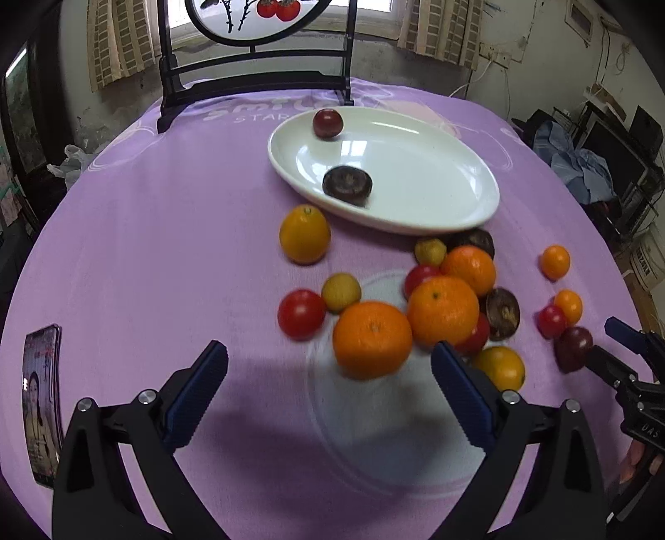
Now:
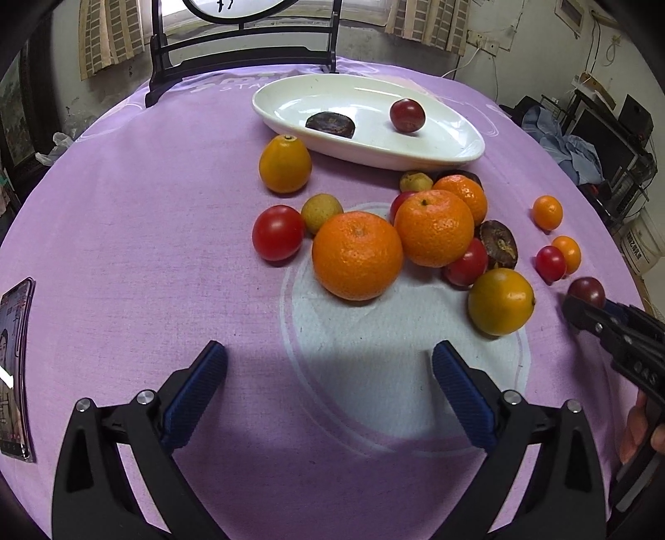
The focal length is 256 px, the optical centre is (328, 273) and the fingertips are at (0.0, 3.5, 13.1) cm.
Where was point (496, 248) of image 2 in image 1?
[500, 317]
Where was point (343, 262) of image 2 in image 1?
[360, 353]
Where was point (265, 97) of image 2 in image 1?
[281, 142]
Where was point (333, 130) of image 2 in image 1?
[351, 190]
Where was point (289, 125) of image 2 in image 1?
[307, 185]
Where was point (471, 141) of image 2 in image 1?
[486, 192]
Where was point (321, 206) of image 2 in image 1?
[340, 290]
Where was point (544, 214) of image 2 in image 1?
[552, 265]
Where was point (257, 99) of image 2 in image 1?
[272, 147]
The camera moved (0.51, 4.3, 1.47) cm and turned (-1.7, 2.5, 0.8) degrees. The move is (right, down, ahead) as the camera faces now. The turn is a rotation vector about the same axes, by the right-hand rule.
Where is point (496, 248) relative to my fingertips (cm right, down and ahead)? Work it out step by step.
In image 1: (500, 317)
Lens distortion: too large to triangulate
Estimated depth ≈ 14.6 cm
Right of the camera ≈ 11.4 cm
Down from the camera ≈ -1.7 cm
From the fingertips = (right, down, depth) − fingertips = (11.4, -1.7, 14.6) − (0.0, 3.5, 13.1) = (11.4, -5.2, 1.5) cm
Is that point where the fingertips would close? no
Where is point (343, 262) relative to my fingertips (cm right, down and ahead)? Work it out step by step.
In image 1: (360, 353)
Lens distortion: small
With the camera's turn undone = (360, 353) rotated by (1.7, -2.5, -0.8) degrees = (350, 344)
Disparity in y = 344 − 262 = 82 px
Pixels from centre = 344 − 273 = 71 px
Depth = (focal length × move down − pixels from centre × move ahead) / disparity = (256 × 4.3 − 71 × 1.47) / 82 = (1100.8 − 104.37) / 82 = 996.43 / 82 = 12.2 cm
Right of the camera = (x − centre x) × depth / focal length = (343 − 328) × 12.2 / 256 = 0.7 cm
Down from the camera = (y − centre y) × depth / focal length = (262 − 273) × 12.2 / 256 = -0.5 cm
From the fingertips = (right, down, depth) − fingertips = (0.7, -0.5, 12.2) − (0.0, 3.5, 13.1) = (0.7, -4.0, -0.9) cm
Is that point where the fingertips would close? no
